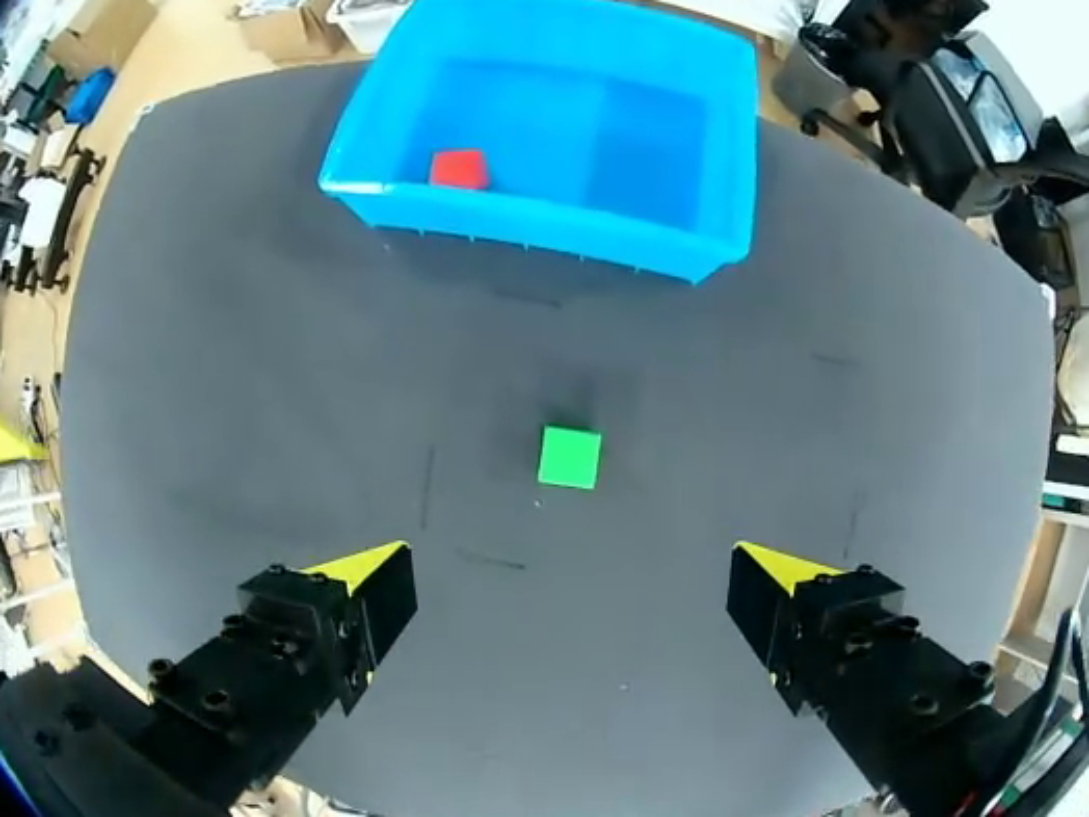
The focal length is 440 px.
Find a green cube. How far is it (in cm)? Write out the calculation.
Pixel: (568, 456)
Endpoints: (566, 488), (573, 426)
Size in pixels = √((573 - 566)² + (488 - 426)²) = 62 px
Physical size ≈ 3.3 cm
Depth = focal length × physical size / size in pixels = 440 × 3.3 / 62 = 23.4 cm
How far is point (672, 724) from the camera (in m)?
0.258
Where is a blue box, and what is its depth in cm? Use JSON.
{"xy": [576, 227], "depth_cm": 20.6}
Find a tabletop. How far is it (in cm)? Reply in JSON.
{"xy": [264, 371], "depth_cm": 23.6}
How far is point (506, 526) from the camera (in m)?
0.251
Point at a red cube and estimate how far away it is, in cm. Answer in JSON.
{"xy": [460, 169], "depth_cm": 22.1}
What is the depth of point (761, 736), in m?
0.265
